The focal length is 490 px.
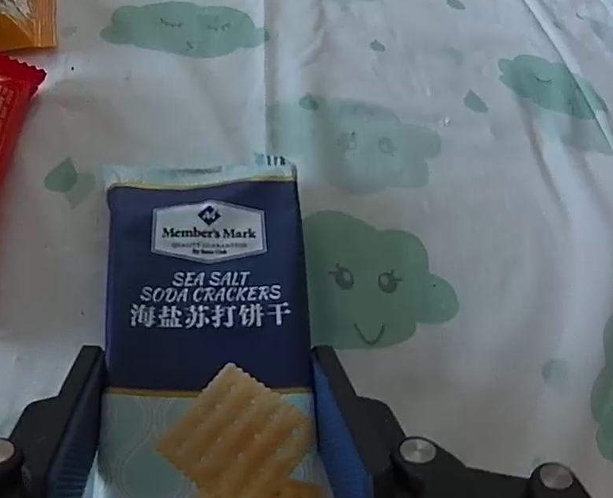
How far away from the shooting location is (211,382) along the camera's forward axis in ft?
0.353

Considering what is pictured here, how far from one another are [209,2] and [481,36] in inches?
5.64

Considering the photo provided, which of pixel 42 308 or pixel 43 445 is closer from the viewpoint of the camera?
pixel 43 445

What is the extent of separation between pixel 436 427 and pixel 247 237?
0.076 m

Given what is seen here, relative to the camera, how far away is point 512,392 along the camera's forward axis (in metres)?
0.139

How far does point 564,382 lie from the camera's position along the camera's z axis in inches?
5.66

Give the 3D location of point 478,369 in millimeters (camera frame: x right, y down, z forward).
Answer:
(54, 37, 141)

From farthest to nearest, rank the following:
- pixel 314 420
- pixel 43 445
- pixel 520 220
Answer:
pixel 520 220
pixel 314 420
pixel 43 445

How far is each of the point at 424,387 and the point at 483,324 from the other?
0.031m

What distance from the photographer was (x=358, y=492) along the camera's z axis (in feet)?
0.259

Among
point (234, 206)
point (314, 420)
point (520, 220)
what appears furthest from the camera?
point (520, 220)

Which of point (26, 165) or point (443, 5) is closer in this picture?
point (26, 165)

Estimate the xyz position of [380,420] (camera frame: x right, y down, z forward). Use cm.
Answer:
(1.6, 3.4, 9.3)

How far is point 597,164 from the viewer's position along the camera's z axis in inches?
7.86

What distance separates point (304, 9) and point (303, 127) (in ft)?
0.261

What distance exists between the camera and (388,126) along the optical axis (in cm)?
18.4

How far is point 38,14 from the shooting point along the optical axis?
0.582 ft

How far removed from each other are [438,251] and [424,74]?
0.294 ft

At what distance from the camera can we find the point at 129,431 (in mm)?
98

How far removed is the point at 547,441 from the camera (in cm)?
13.3

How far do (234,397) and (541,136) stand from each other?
0.176m

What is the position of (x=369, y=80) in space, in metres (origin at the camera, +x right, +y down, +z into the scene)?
(0.028, -0.070, 0.195)

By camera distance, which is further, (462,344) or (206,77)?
(206,77)
